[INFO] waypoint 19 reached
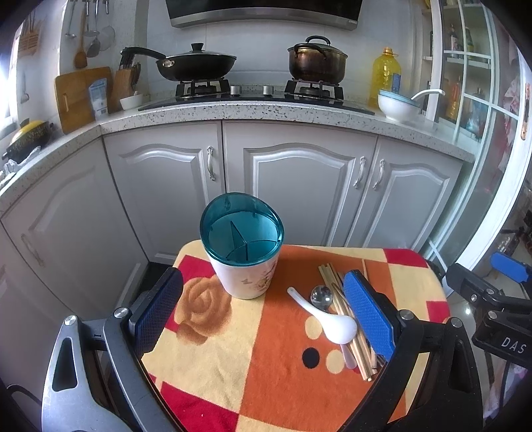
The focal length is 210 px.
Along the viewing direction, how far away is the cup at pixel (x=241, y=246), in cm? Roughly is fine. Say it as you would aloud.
thirty centimetres
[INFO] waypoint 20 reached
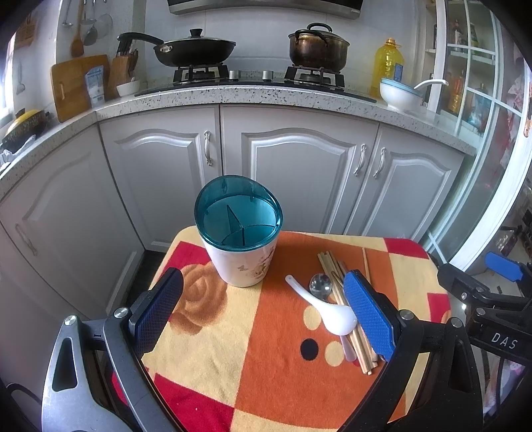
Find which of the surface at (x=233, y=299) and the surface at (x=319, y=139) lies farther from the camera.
the surface at (x=319, y=139)
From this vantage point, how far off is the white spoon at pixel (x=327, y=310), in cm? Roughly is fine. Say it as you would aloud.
twenty-eight centimetres
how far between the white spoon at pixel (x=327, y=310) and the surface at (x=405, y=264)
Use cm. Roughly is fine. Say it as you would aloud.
twenty-three centimetres
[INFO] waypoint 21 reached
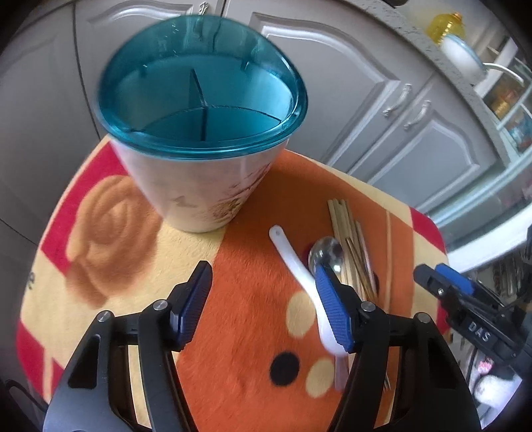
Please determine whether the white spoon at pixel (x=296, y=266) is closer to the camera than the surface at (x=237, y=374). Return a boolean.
false
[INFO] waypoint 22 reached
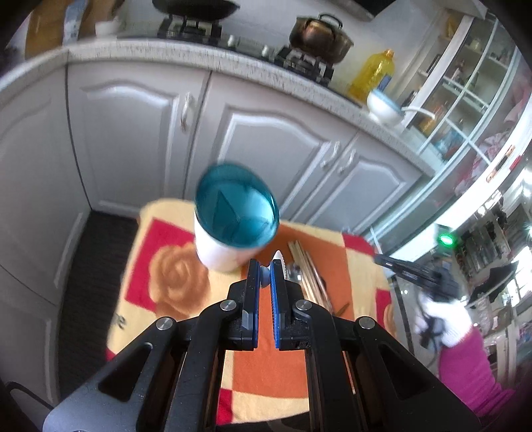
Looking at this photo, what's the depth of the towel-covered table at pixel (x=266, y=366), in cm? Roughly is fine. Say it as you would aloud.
twenty-six centimetres
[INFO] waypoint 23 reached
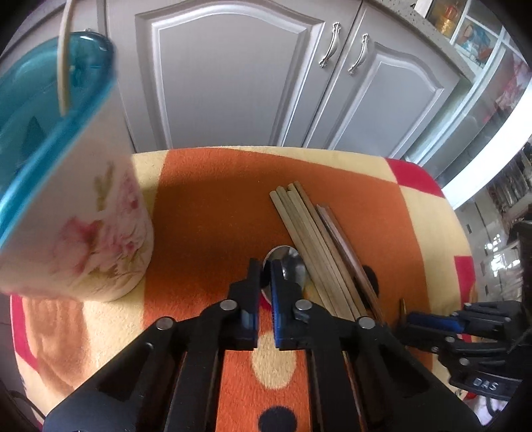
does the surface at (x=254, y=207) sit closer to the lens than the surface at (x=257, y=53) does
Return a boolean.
true
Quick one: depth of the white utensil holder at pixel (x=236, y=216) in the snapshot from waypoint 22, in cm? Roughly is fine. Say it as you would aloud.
thirty-one centimetres
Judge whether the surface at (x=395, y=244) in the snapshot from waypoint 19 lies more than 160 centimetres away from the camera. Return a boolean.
false
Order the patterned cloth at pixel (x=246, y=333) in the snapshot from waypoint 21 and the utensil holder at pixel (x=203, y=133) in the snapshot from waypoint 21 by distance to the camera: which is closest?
the utensil holder
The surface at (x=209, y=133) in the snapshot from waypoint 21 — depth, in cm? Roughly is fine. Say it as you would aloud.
eleven centimetres
